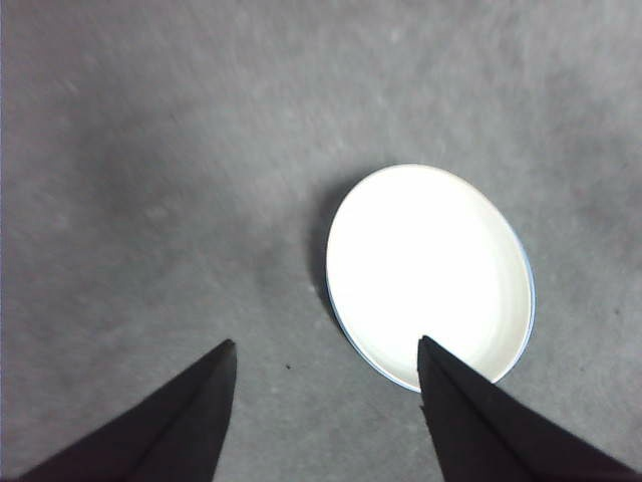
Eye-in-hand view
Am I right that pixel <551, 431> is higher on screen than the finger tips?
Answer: No.
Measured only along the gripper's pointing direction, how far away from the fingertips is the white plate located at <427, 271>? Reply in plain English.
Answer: The along-axis distance from the fingertips to the white plate located at <427, 271> works out to 29 centimetres.
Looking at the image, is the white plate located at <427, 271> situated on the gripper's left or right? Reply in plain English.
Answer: The side of the gripper that the white plate located at <427, 271> is on is the right.
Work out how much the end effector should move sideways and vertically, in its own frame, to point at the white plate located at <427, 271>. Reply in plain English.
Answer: Aligning the claw with the white plate located at <427, 271> in the tool frame takes 9 centimetres to the right and 11 centimetres down.
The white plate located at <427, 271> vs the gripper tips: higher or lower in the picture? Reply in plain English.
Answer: In the picture, the white plate located at <427, 271> appears higher than the gripper tips.
